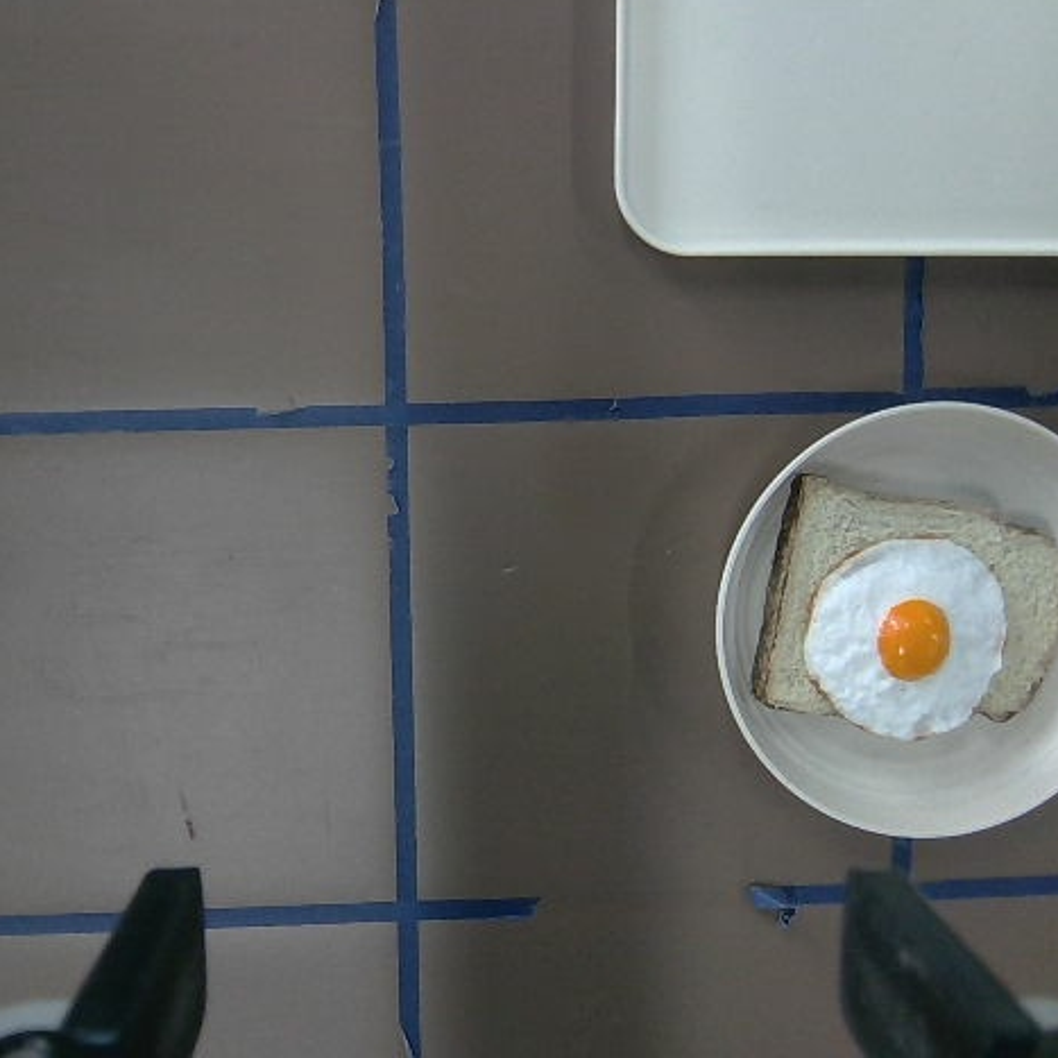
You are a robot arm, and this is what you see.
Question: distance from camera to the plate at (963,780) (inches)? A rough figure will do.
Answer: 19 in

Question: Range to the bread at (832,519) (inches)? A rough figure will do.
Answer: 19 in

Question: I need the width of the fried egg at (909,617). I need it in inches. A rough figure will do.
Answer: 4 in

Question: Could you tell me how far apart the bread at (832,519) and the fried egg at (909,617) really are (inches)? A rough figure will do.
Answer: 2 in

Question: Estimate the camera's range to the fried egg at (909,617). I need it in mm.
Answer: 466 mm

